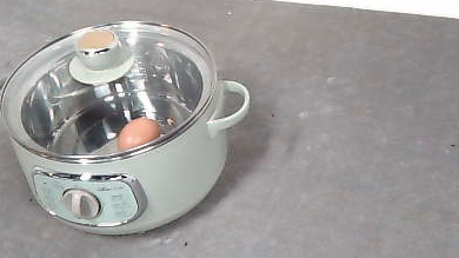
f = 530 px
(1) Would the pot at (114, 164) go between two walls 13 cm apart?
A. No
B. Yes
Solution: A.
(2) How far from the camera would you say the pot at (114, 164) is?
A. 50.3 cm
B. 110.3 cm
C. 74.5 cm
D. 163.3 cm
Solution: A.
